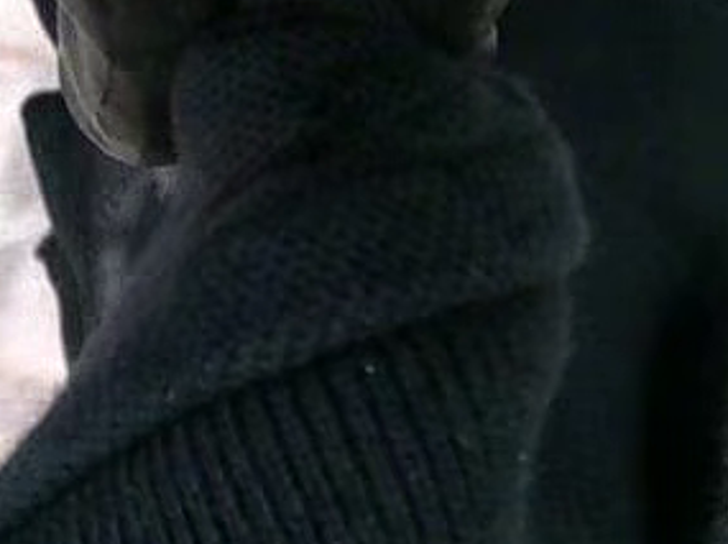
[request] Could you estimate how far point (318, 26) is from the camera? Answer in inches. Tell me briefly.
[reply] The distance between the lens and point (318, 26) is 2.4 inches.
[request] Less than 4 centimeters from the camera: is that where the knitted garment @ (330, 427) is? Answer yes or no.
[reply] no
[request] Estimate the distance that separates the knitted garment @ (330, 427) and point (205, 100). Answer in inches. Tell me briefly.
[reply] Straight-line distance, the knitted garment @ (330, 427) to point (205, 100): 0.8 inches.
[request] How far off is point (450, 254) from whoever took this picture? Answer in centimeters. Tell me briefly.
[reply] Point (450, 254) appears at a camera distance of 6.0 centimeters.
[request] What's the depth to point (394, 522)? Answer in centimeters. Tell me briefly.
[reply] The camera sees point (394, 522) at a depth of 5.9 centimeters.
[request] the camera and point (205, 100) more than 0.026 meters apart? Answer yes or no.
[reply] yes
